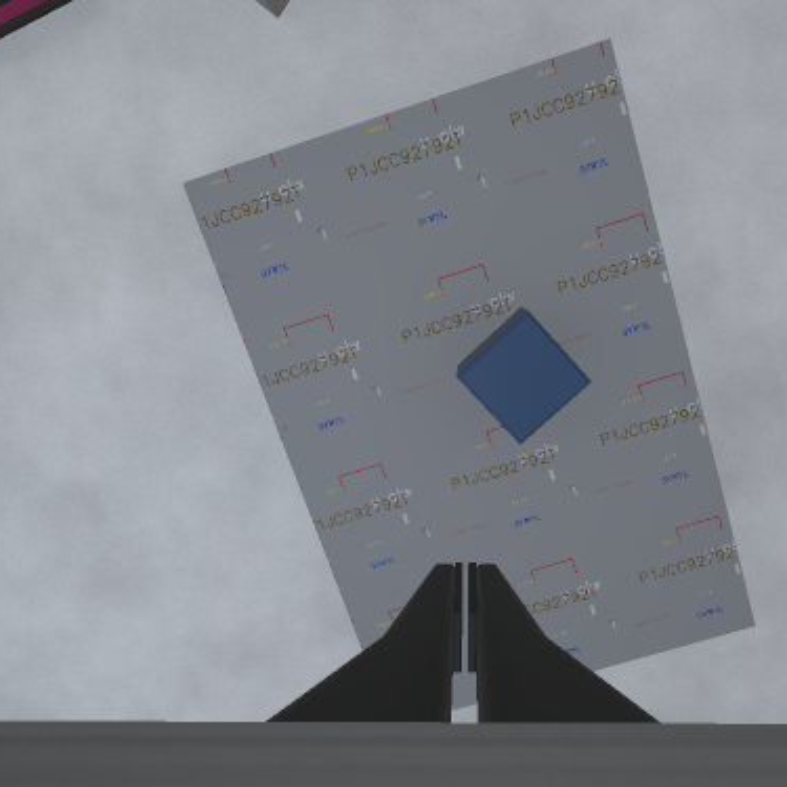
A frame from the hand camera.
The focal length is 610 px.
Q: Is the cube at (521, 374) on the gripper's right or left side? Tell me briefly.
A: Right, judging by the image.
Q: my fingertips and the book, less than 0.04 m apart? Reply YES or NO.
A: NO
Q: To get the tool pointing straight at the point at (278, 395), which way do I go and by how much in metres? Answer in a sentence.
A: Adjust 0.063 m to the left and 0.021 m up.
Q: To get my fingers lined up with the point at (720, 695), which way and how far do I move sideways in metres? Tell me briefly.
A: From here, 0.102 m to the right.
